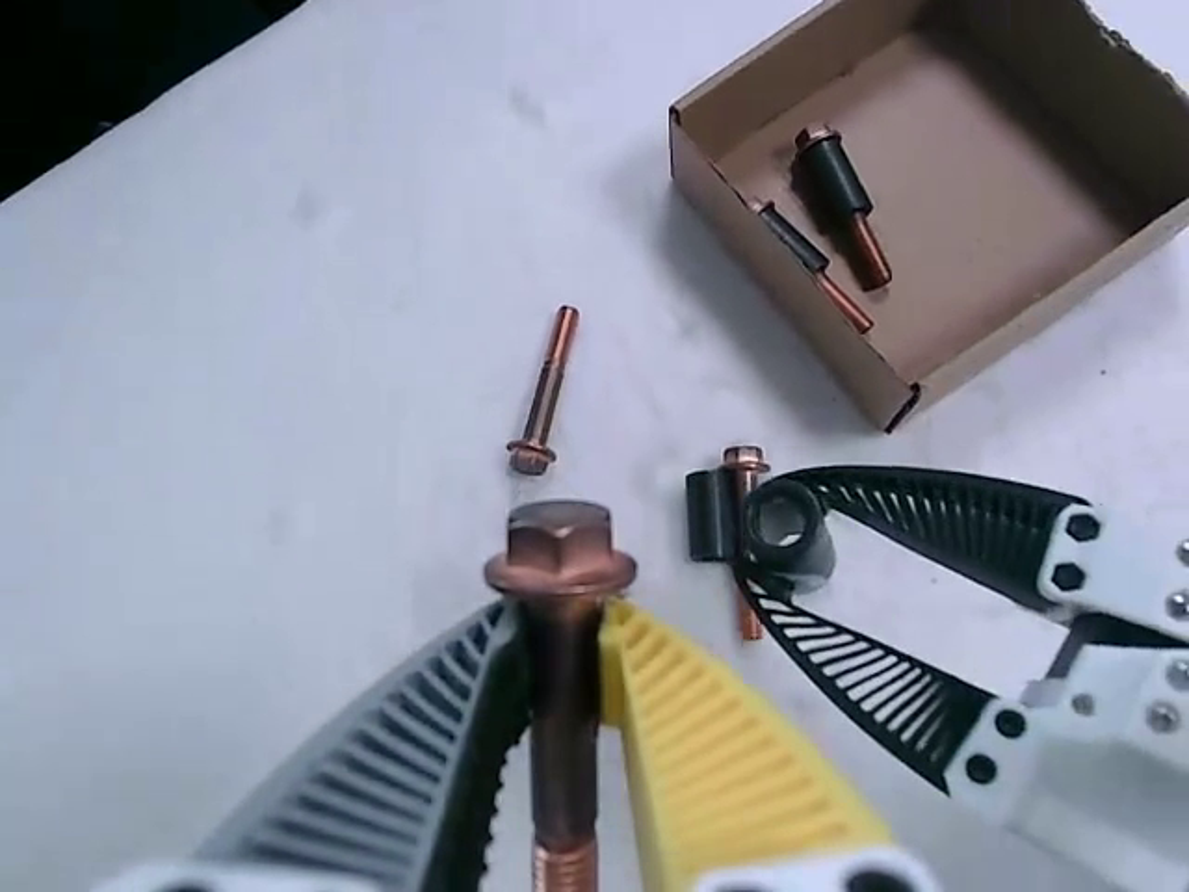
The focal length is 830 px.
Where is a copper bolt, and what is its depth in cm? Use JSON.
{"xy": [530, 456], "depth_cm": 33.4}
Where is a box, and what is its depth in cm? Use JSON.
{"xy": [1017, 144], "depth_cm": 36.3}
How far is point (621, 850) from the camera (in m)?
0.29
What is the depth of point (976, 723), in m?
0.18
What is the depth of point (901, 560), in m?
0.32
